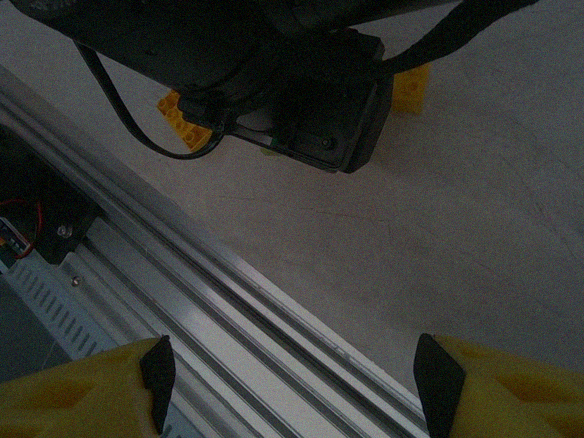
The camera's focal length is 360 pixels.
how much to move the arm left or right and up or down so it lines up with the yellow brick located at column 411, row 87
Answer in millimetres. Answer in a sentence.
Slide 83 mm right and 46 mm up.

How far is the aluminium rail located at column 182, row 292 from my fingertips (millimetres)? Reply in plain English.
About 220 mm from the aluminium rail located at column 182, row 292.

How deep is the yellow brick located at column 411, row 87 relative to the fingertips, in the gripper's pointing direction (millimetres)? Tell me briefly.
Looks like 197 mm.

